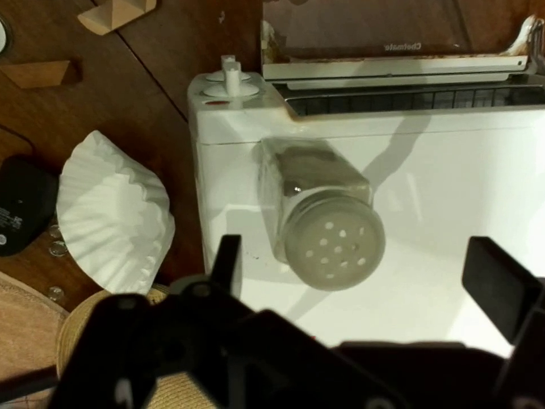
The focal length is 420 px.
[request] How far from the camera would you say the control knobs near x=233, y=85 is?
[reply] About 27.7 cm.
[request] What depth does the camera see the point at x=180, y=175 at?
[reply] I'd say 46.2 cm.
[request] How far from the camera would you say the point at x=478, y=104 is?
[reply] It's roughly 40.4 cm from the lens.
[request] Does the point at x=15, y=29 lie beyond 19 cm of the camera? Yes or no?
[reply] Yes.
